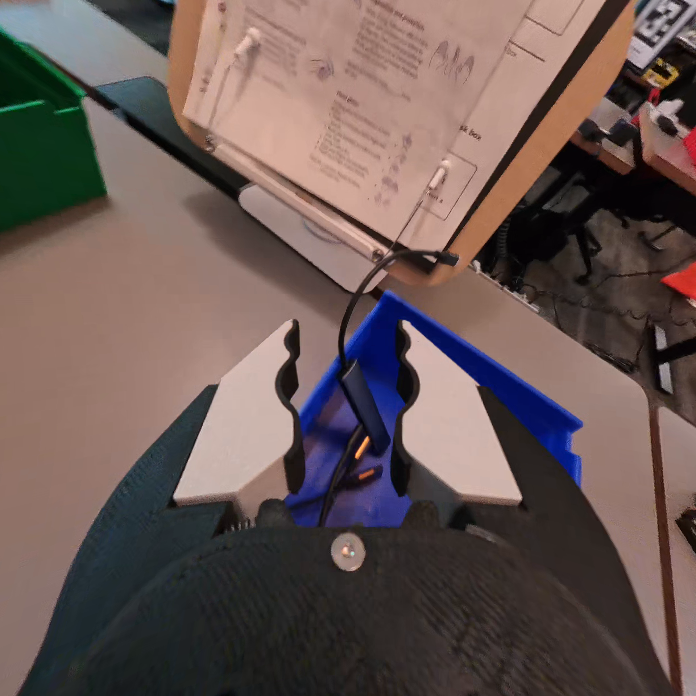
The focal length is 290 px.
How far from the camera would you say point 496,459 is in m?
0.07

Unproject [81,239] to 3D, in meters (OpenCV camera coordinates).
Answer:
(-0.281, -0.114, 0.307)

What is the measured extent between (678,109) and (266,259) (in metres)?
2.06

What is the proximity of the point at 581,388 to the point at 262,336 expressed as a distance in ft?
1.51

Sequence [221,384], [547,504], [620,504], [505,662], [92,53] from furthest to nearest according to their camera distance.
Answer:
[92,53]
[620,504]
[221,384]
[547,504]
[505,662]

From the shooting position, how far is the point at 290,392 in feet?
0.36

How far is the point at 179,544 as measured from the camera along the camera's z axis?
0.05 m

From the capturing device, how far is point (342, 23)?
228mm

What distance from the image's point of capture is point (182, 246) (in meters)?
0.34

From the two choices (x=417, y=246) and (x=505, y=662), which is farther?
(x=417, y=246)

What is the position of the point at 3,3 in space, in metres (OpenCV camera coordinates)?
(-0.519, -0.519, 0.440)

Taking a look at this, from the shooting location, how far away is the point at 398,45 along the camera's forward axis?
22.5cm

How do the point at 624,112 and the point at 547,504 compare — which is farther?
the point at 624,112

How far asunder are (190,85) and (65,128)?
120mm

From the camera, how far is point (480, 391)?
0.09 meters

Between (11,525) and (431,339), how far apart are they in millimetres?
342

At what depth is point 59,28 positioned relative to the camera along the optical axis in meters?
0.45

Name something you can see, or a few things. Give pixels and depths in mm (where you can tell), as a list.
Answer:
- blue bin (489, 369): 266 mm
- green bin (41, 150): 264 mm
- dark slim adapter (365, 406): 234 mm
- black cable (348, 312)
